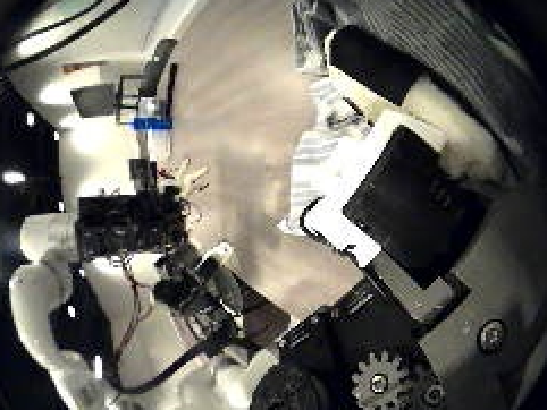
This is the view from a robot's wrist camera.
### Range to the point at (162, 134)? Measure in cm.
approximately 80.8 centimetres

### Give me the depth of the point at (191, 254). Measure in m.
approximately 0.245 metres

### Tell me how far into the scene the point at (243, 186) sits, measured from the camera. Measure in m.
approximately 0.441 metres

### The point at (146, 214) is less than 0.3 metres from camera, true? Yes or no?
yes

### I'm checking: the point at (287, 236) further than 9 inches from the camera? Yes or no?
yes

